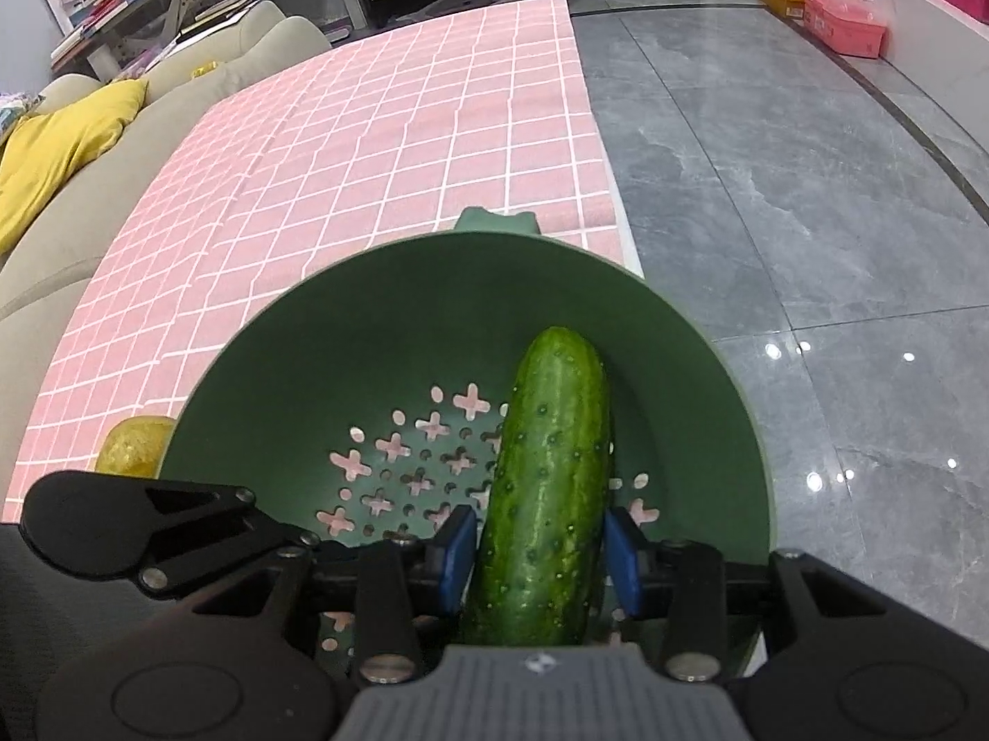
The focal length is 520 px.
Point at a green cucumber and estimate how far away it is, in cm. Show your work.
Location: (549, 483)
Edge pixels: (493, 481), (608, 506)
Size in pixels = √((608 − 493)² + (506 − 481)²) = 118 px
True size ≈ 3.3 cm
Depth = focal length × true size / size in pixels = 520 × 3.3 / 118 = 14.5 cm
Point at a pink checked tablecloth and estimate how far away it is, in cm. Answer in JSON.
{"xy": [384, 123], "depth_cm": 42.4}
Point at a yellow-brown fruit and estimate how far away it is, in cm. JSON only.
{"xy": [134, 451], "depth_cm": 19.9}
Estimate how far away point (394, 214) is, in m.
0.34
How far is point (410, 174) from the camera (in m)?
0.36
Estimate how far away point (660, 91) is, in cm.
112.2
